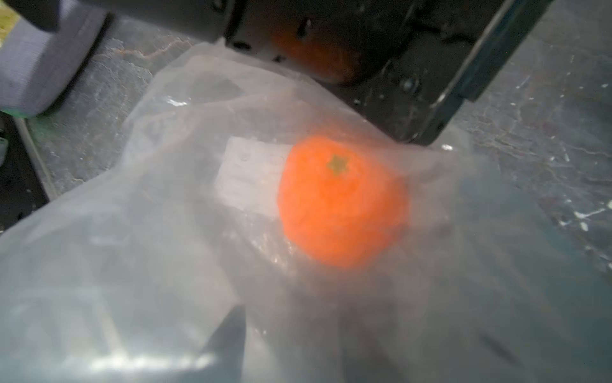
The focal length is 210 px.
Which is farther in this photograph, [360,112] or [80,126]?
[80,126]

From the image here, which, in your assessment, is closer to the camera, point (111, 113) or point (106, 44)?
point (111, 113)

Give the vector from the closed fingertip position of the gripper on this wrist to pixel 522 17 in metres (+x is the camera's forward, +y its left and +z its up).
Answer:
(-0.036, -0.062, 0.095)

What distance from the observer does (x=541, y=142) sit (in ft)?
0.443

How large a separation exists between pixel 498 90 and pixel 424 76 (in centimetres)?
12.8

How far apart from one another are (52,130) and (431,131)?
326mm

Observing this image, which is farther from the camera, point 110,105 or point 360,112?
point 110,105

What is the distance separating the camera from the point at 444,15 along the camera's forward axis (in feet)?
0.218

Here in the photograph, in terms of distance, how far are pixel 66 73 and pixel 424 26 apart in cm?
31.8

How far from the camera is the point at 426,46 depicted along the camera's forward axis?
7.1 centimetres

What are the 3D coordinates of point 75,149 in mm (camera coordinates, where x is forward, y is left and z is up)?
(203, 209, 37)

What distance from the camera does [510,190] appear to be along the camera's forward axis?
5.08 inches

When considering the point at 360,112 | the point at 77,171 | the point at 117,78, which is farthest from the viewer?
the point at 117,78

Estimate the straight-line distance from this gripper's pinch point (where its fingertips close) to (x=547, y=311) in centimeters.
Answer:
13.1

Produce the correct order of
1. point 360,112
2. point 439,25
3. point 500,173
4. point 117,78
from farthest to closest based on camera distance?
point 117,78 > point 500,173 > point 360,112 > point 439,25

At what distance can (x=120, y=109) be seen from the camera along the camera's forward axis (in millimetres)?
207

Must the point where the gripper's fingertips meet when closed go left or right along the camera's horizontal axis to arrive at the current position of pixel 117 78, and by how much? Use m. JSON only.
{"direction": "left", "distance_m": 0.182}

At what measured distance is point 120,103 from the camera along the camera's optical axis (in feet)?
0.685

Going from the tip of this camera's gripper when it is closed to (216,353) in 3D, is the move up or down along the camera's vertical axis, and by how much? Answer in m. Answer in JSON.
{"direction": "down", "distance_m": 0.044}

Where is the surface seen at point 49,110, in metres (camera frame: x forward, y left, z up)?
(0.223, 0.257, 0.079)

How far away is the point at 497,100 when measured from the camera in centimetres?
14.7

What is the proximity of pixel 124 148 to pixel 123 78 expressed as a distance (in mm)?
79

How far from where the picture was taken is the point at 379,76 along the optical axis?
84 millimetres

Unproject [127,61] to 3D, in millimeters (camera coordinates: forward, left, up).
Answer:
(223, 175, 126)

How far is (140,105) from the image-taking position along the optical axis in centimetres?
20.3

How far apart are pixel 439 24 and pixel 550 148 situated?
0.133 m

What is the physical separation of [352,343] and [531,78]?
200 millimetres
